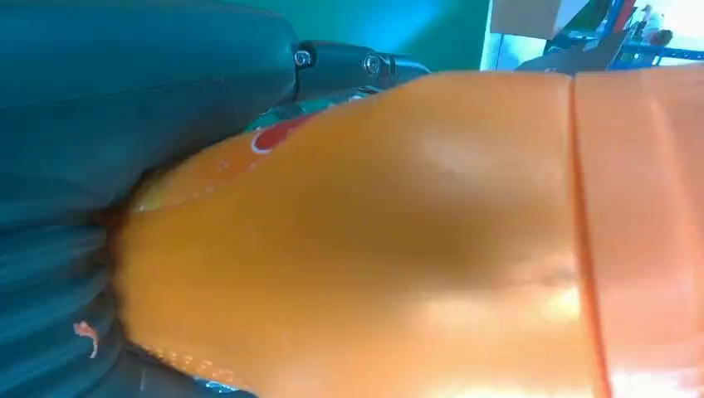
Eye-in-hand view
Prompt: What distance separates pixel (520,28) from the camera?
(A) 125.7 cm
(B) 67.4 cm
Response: B

